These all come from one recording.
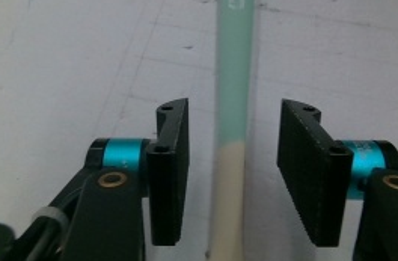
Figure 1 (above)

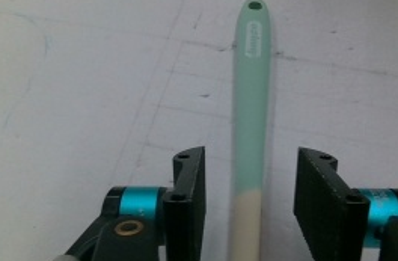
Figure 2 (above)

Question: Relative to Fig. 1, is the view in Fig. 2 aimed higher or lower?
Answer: higher

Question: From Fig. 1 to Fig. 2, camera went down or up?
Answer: up

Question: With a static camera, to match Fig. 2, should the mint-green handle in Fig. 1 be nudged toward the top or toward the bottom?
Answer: toward the bottom

